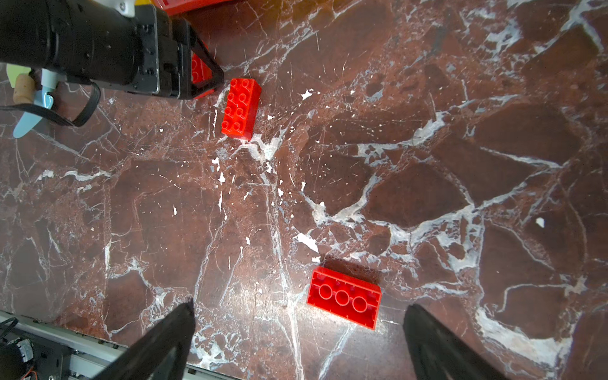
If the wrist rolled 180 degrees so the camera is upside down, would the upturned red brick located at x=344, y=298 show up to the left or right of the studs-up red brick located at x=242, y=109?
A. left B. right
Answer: A.
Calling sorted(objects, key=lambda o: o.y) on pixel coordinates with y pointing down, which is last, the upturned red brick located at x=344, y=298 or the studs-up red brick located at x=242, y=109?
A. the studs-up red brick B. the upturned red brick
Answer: B.
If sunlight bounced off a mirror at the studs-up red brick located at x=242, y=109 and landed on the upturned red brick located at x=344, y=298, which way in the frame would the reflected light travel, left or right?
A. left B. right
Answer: B.
